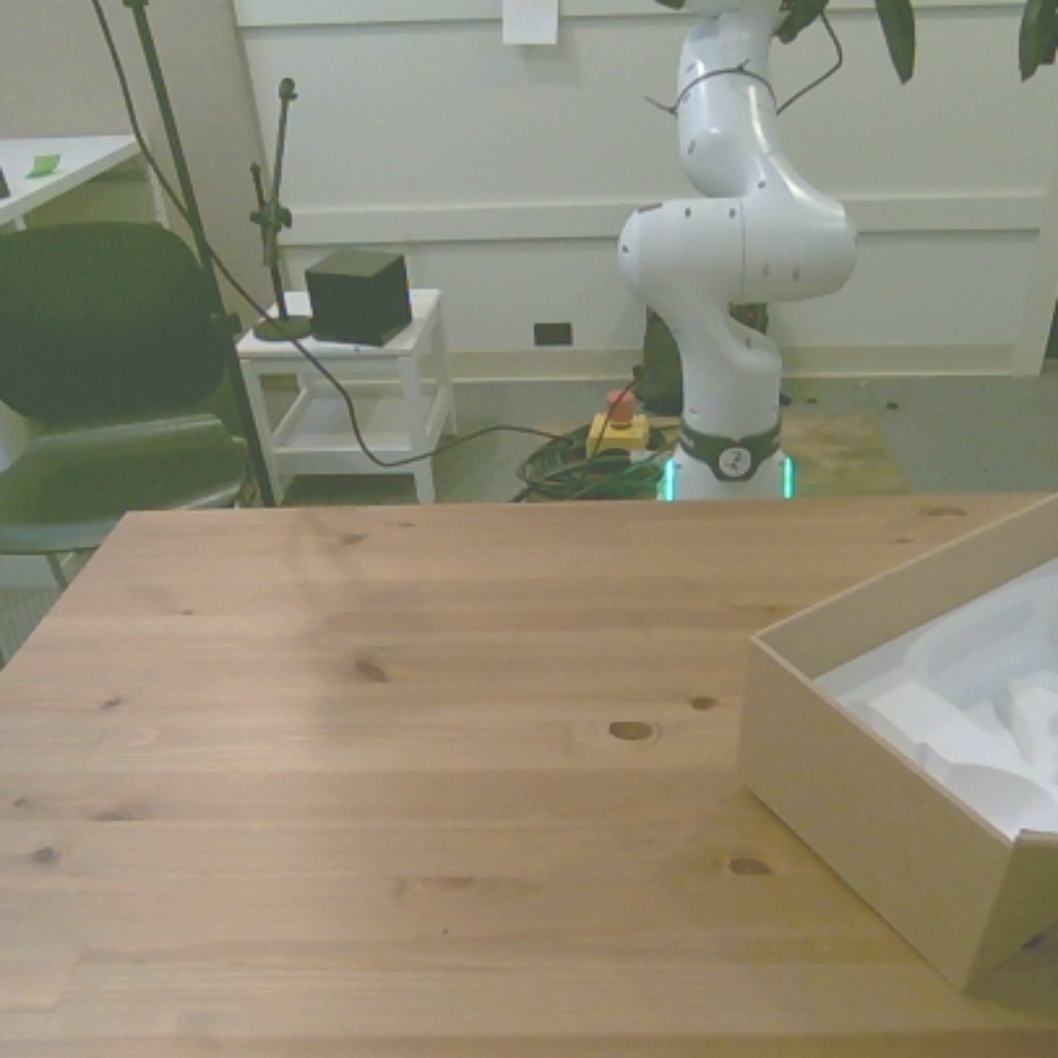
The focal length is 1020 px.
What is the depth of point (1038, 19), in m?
0.670
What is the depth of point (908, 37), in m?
0.664
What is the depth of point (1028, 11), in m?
0.677
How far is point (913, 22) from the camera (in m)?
0.662
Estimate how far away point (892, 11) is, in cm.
66.4
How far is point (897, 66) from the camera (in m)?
0.676
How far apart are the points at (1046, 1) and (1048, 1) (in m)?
0.002
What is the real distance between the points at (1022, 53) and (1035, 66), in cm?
1.8
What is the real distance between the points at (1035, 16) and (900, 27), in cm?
9.2
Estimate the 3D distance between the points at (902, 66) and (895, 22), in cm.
2.8
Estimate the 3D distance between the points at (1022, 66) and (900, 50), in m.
0.091
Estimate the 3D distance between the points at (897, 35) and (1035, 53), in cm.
9.4
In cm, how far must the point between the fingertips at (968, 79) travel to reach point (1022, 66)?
4.0
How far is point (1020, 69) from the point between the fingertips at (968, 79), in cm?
4.0
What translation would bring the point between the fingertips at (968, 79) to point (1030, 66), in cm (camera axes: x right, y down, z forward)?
4.0, -0.6, -0.5
